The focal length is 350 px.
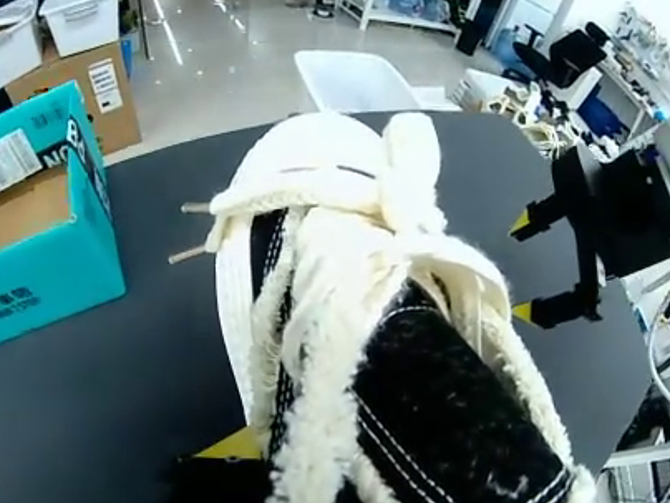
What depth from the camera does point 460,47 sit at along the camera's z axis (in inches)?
115.53

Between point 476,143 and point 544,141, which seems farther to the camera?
point 544,141

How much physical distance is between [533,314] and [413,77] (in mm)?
2447

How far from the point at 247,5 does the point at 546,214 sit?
3341mm

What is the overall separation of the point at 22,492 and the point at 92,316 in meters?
0.222

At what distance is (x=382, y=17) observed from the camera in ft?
8.322

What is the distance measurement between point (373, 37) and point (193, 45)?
1.443 metres

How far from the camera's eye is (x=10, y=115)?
0.850 ft

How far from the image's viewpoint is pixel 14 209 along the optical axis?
0.338 metres

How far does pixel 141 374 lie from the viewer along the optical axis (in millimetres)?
291

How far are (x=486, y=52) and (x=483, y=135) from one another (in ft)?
11.480

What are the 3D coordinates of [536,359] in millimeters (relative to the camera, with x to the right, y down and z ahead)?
(281, 133, 406)

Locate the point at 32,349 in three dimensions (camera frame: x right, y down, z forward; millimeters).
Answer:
(-328, 98, 266)

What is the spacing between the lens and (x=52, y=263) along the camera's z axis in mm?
227

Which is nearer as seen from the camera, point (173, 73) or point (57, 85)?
point (57, 85)

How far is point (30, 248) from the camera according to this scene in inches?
7.75

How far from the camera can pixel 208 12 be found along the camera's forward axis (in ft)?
7.955

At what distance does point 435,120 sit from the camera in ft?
2.031

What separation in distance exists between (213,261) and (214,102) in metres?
1.639

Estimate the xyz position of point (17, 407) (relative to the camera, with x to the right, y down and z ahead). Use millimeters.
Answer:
(-333, 157, 229)

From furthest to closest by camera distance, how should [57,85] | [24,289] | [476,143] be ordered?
[57,85], [476,143], [24,289]

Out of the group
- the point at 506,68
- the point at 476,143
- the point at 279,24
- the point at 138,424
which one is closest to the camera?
the point at 138,424

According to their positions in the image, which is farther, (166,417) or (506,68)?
(506,68)
